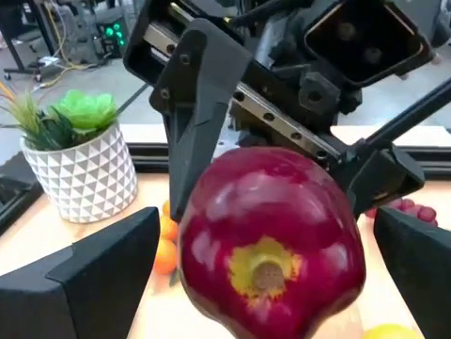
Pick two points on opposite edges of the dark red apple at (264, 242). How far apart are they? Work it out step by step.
Actual size ≈ 5.2 cm
Edges: (178, 242), (361, 242)
Size in the image = 361 - 178 = 183 px
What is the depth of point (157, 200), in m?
0.479
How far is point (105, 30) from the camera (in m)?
4.181
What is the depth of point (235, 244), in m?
0.078
